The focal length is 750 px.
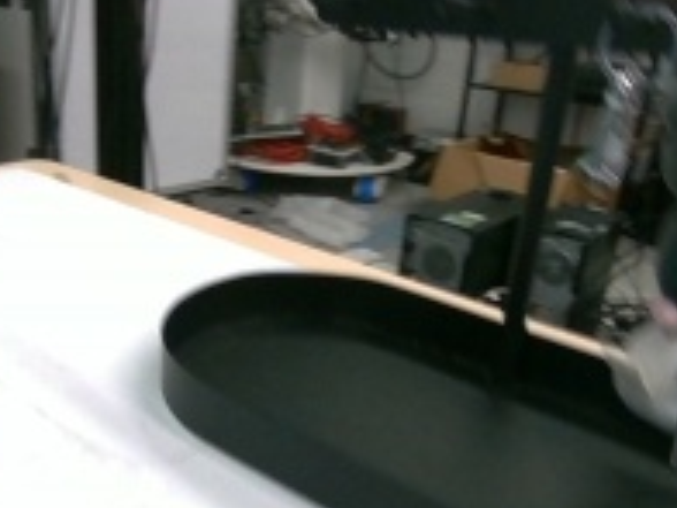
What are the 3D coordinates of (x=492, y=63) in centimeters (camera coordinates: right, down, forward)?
(65.2, -82.5, 344.2)

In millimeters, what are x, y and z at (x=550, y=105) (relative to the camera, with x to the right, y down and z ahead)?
(88, -63, 337)

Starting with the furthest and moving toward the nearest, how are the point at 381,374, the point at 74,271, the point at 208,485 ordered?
the point at 74,271 > the point at 381,374 > the point at 208,485

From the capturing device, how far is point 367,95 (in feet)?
12.149

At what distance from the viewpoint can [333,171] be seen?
2970mm

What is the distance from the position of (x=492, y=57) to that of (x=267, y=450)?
3.347 metres

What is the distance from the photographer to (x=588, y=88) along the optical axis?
2.866 m

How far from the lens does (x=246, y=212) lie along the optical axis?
2.779 m

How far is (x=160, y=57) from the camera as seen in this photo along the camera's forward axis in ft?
8.016

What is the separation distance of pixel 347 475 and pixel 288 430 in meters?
0.029

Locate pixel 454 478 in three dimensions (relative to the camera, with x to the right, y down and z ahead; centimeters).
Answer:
(4.7, 9.5, 32.0)

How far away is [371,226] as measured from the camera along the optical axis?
276.4cm

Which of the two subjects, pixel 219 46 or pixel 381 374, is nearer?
pixel 381 374

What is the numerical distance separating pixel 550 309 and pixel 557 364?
1472mm

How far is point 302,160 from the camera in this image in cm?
305.1

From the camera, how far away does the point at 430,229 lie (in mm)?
1696

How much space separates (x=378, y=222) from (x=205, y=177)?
2.157ft

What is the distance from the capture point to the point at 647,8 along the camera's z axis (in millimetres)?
299

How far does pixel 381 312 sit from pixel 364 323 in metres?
0.012

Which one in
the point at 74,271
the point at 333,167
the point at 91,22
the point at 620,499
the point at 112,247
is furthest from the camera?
the point at 333,167

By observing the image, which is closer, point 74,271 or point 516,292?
point 516,292

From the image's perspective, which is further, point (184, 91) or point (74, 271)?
point (184, 91)

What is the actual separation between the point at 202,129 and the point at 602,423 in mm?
2454
